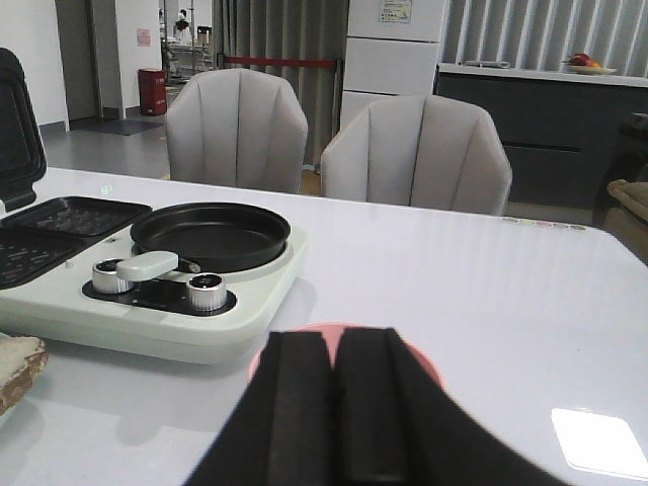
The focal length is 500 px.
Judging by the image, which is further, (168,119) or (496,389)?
(168,119)

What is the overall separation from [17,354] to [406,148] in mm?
1128

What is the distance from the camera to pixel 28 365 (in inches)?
13.55

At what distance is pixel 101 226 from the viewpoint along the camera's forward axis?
572mm

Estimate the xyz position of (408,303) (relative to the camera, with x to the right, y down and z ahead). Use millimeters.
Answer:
(99, 82, 565)

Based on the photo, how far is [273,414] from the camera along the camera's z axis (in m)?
0.082

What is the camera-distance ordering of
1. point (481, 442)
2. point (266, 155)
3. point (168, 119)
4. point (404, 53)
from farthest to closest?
point (404, 53)
point (266, 155)
point (168, 119)
point (481, 442)

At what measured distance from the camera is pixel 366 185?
1342 millimetres

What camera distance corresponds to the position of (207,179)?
180.6 centimetres

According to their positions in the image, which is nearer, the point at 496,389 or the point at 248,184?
the point at 496,389

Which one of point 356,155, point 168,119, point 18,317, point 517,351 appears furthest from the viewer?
point 168,119

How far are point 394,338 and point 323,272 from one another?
20.46 inches

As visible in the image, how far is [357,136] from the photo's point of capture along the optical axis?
4.324ft

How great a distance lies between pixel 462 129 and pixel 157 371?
1066 millimetres

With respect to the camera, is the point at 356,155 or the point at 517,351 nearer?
the point at 517,351

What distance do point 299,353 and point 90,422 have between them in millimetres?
329

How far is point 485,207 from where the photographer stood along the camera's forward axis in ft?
3.976

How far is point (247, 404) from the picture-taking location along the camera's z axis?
8.4 cm

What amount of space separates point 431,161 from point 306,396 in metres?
1.285

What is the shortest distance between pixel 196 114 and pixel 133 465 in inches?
60.92

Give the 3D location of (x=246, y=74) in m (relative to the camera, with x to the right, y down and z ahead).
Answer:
(-0.272, -0.569, 1.814)

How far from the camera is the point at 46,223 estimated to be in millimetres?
571

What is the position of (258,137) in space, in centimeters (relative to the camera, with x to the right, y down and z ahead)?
(-22.6, -33.9, 179.4)
